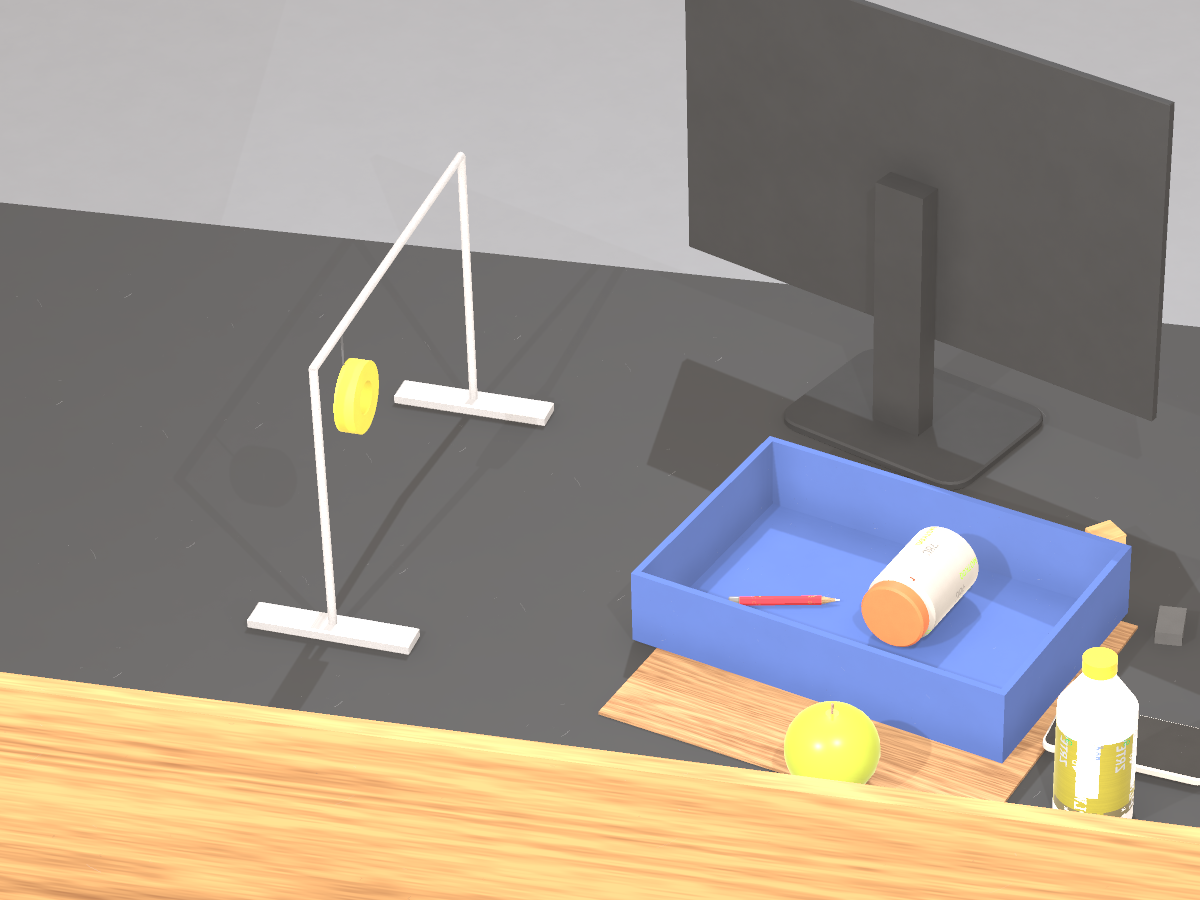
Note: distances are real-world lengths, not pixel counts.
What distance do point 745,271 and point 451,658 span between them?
7.747ft

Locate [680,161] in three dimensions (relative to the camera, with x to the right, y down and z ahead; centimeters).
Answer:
(12.5, -44.7, 633.3)

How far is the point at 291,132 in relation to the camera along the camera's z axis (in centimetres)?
644.3

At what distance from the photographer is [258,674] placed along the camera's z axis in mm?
3751

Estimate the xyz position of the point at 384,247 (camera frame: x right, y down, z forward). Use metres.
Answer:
(-0.231, -0.217, 4.384)

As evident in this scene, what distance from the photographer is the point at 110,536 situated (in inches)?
155.24

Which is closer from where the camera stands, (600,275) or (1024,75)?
(1024,75)

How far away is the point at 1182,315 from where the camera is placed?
591.9 centimetres

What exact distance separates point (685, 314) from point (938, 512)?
1.676ft

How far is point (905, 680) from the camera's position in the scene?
3.62 m

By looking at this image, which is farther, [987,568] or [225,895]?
[987,568]

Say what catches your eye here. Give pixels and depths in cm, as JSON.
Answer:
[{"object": "block", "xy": [1170, 625], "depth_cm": 375.5}]

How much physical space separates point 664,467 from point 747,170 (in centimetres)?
30.8

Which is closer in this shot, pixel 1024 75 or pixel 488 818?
pixel 488 818

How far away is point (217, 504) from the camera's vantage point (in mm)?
3984

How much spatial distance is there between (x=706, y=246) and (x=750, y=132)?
0.16 metres

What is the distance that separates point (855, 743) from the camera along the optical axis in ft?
11.59

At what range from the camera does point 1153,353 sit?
382.4 centimetres
